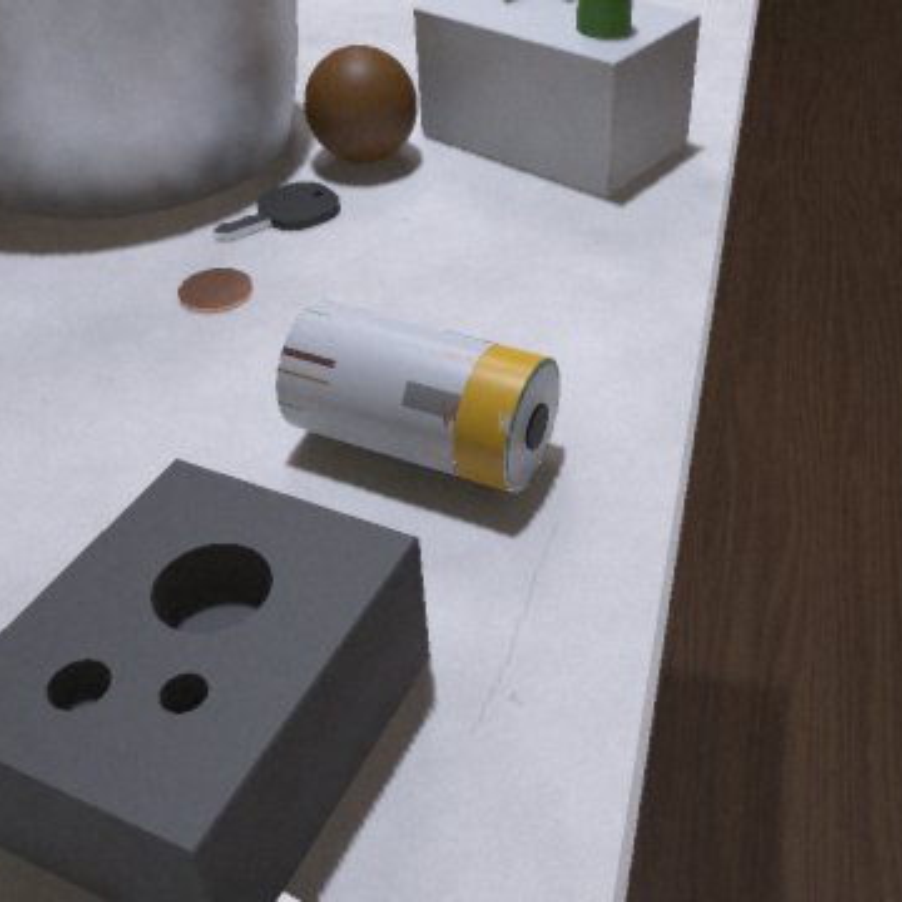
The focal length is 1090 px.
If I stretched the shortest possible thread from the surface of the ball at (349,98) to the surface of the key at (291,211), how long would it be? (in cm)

1.3

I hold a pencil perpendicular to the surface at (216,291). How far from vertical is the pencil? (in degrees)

1

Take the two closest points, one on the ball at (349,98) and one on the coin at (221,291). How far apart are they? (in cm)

6.7

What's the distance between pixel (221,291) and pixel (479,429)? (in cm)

12.4

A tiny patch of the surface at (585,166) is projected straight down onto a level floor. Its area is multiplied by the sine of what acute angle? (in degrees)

0

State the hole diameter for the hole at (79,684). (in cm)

1.0

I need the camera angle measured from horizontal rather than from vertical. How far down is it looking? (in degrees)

41

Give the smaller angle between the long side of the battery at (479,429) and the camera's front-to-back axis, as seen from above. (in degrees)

61

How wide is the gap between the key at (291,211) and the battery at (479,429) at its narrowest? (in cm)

8.6

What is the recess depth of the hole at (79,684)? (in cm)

0.8

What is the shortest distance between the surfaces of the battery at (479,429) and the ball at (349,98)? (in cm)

11.3

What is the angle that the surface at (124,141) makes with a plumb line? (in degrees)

9

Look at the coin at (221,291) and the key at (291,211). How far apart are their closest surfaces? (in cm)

1.9

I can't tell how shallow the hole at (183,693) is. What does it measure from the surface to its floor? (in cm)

0.8

